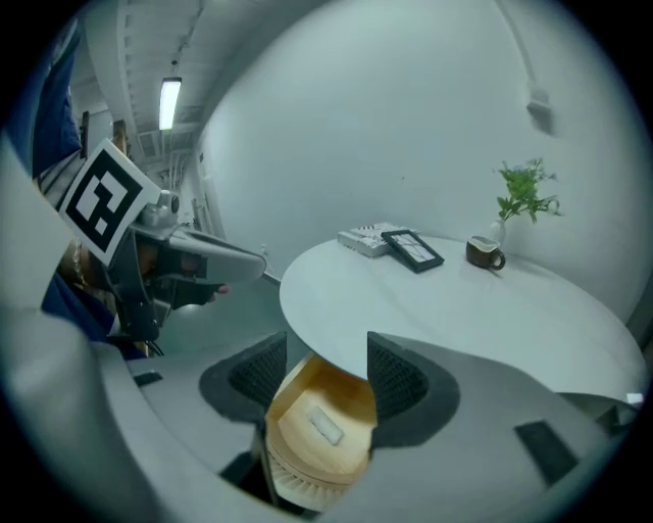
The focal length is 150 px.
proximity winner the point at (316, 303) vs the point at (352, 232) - the point at (316, 303)
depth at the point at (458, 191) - 0.428 m
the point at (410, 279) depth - 0.314 m
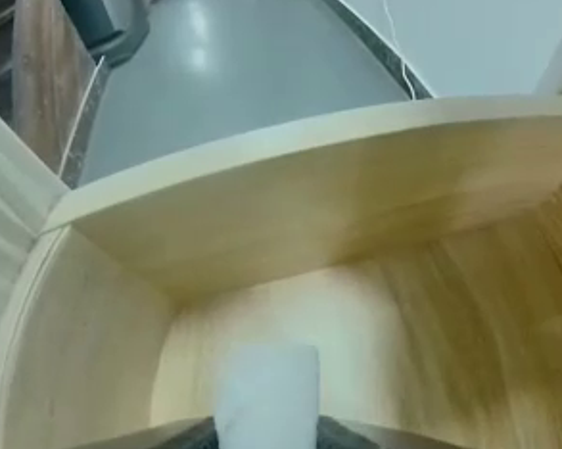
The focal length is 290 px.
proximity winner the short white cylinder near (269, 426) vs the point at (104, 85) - the short white cylinder near (269, 426)
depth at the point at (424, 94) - 0.990 m
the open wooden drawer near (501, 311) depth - 0.148 m
